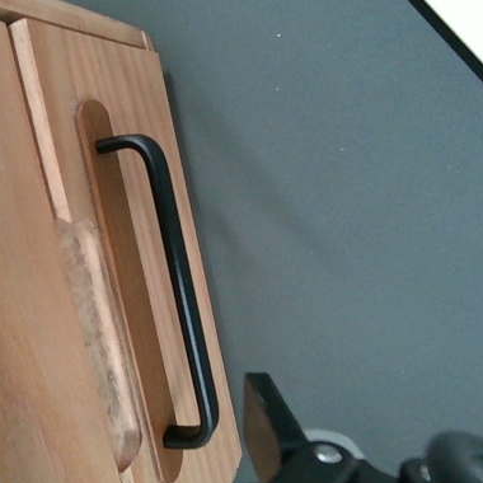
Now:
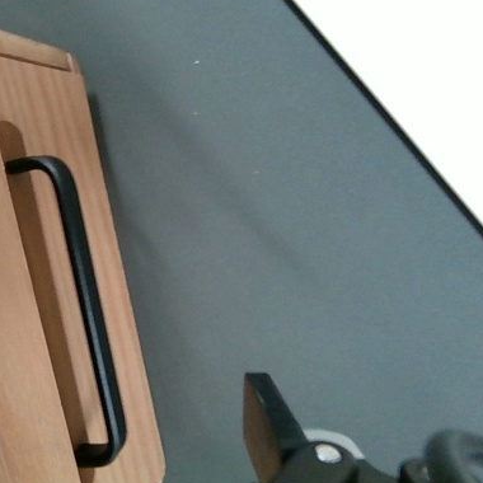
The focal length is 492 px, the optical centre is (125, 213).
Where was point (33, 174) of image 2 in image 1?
[121, 153]
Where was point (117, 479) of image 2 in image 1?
[202, 461]
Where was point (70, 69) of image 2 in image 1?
[145, 47]
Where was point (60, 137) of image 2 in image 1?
[141, 116]
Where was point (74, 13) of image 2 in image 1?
out of view
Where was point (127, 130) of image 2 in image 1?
[203, 108]
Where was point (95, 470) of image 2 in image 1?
[183, 452]
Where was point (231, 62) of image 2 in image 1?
[317, 34]
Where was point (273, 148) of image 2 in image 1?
[362, 122]
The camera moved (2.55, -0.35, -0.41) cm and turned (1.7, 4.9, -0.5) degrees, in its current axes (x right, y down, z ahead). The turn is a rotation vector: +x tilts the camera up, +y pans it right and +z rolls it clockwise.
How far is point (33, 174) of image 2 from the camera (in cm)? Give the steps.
In image 1: (121, 153)
Lens distortion: small
Corrected for the turn = (121, 153) rotated by (-1.7, -4.9, 0.5) degrees = (79, 167)
Disparity in x = 79 - 33 = 46 px
Pixels from centre = 79 - 125 = -46 px
Depth = (focal length * move right - pixels from centre * move ahead) / disparity = (492 * 2.55 - (-46) * (-0.41)) / 46 = (1254.6 - 18.86) / 46 = 1235.74 / 46 = 26.9 cm
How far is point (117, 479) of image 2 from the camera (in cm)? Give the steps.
In image 1: (202, 461)
Lens distortion: small
Corrected for the turn = (202, 461) rotated by (-1.7, -4.9, 0.5) degrees = (158, 478)
Disparity in x = 158 - 117 = 41 px
Pixels from centre = 158 - 125 = 33 px
Depth = (focal length * move right - pixels from centre * move ahead) / disparity = (492 * 2.55 - 33 * (-0.41)) / 41 = (1254.6 - (-13.53)) / 41 = 1268.13 / 41 = 30.9 cm
